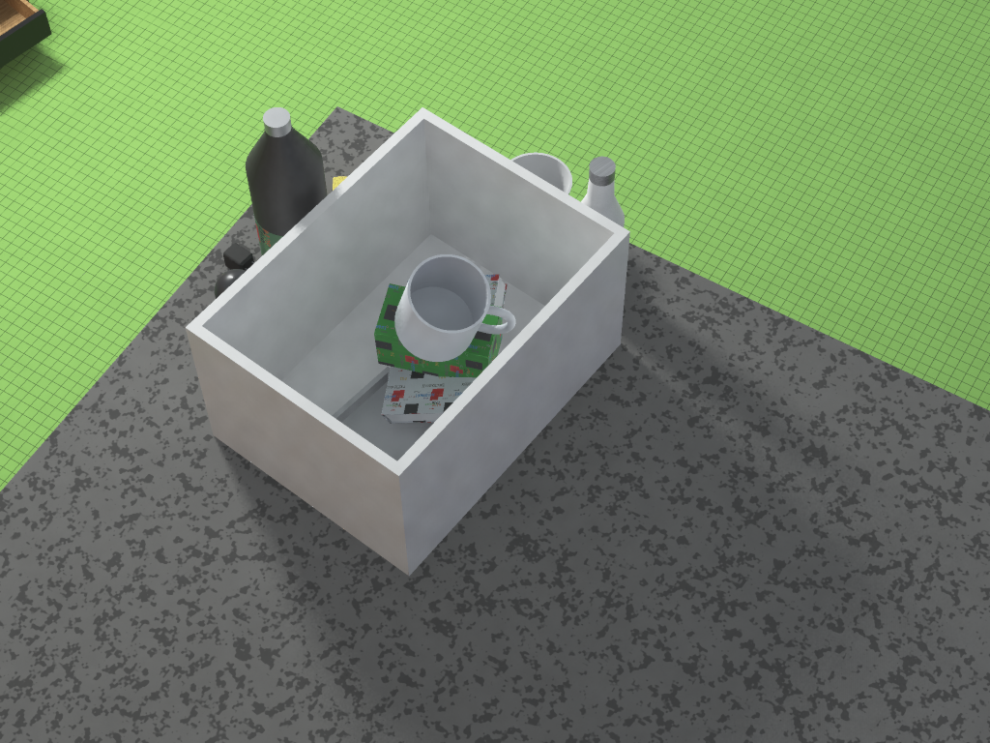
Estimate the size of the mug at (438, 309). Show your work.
Actual size ≈ 11.6 cm
Endpoints: (396, 330), (489, 284)
Size in the image = √((489 − 396)² + (330 − 284)²) = 104 px
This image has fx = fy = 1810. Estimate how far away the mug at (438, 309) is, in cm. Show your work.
Distance = focal length × actual size ÷ size in the image = 1810 × 11.6 ÷ 104 = 201.9 cm
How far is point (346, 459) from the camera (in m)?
1.905
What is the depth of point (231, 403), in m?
2.017
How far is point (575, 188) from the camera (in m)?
3.488
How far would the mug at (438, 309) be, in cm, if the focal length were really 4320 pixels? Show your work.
Distance = focal length × actual size ÷ size in the image = 4320 × 11.6 ÷ 104 = 481.8 cm
